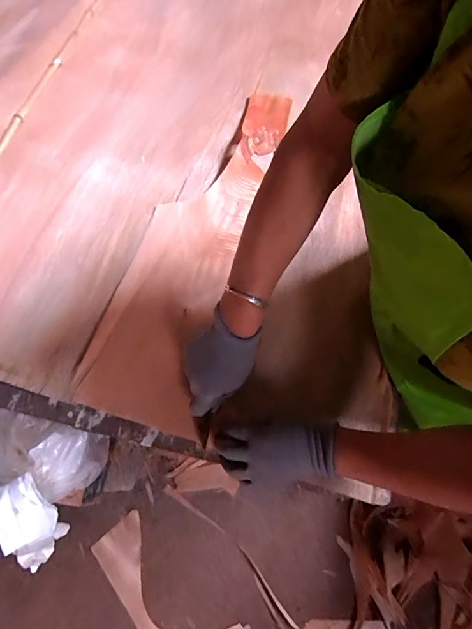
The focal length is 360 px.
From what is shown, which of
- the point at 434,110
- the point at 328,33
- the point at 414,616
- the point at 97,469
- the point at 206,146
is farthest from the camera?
the point at 414,616

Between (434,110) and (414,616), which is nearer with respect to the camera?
(434,110)

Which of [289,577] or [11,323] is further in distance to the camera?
[289,577]

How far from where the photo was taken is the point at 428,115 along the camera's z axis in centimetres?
24.8

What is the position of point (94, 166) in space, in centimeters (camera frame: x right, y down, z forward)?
(-27.0, -28.3, 69.2)

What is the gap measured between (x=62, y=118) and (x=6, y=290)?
402 millimetres

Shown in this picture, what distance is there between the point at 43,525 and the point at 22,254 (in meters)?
0.422

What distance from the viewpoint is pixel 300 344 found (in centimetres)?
53.0

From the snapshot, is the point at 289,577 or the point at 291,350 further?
the point at 289,577

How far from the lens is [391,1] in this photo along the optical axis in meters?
0.241

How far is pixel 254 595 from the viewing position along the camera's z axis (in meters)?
1.047

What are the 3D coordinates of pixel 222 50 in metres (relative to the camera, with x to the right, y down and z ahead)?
(-0.031, -0.616, 0.846)

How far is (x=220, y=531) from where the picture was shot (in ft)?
3.647

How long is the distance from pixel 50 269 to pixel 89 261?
0.064 metres

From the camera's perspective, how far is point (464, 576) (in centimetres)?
103.1

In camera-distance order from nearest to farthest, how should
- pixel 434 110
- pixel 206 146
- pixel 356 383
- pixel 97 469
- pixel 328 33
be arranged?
pixel 434 110 → pixel 356 383 → pixel 97 469 → pixel 206 146 → pixel 328 33

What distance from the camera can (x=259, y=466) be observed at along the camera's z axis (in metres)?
0.425

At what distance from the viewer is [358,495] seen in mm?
466

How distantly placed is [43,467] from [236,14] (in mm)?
1066

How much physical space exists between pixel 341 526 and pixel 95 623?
0.774 metres

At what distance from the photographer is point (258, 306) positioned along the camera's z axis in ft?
1.401

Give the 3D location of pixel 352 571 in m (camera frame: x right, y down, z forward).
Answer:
(0.343, 0.757, 1.068)

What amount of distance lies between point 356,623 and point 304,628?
0.476 feet
